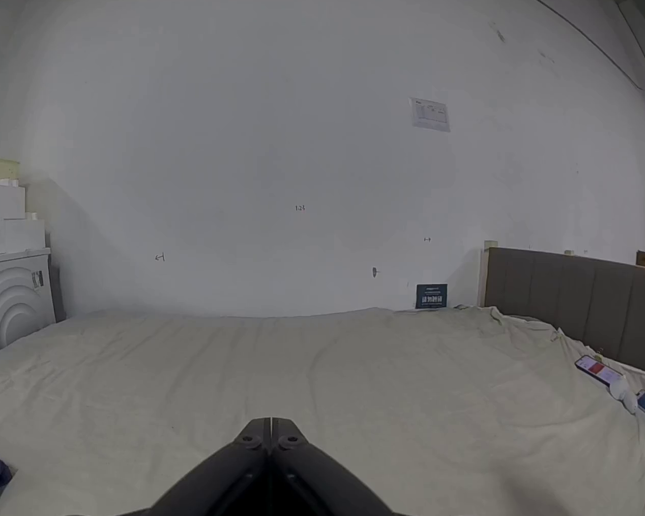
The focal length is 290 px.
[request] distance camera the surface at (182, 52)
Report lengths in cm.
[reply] It's about 111.2 cm away.
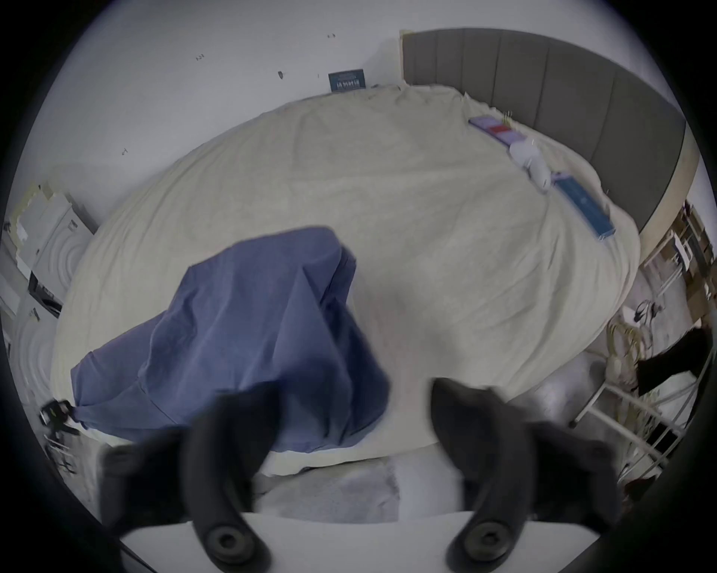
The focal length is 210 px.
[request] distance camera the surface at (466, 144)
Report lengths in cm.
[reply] It's about 29.4 cm away.
